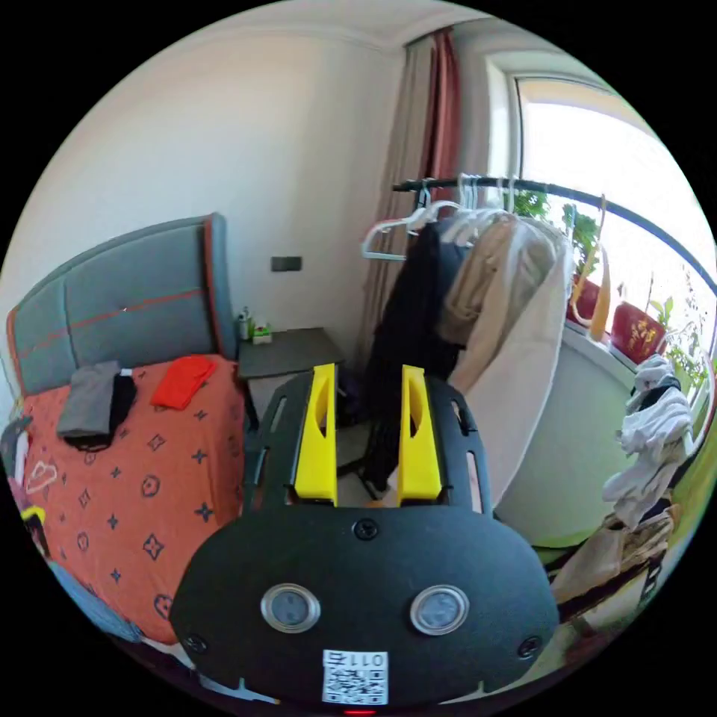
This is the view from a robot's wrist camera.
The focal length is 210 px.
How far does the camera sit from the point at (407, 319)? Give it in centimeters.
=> 49.4 centimeters
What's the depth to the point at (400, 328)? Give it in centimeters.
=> 51.0 centimeters
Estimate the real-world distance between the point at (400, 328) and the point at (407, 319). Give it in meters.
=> 0.030 meters
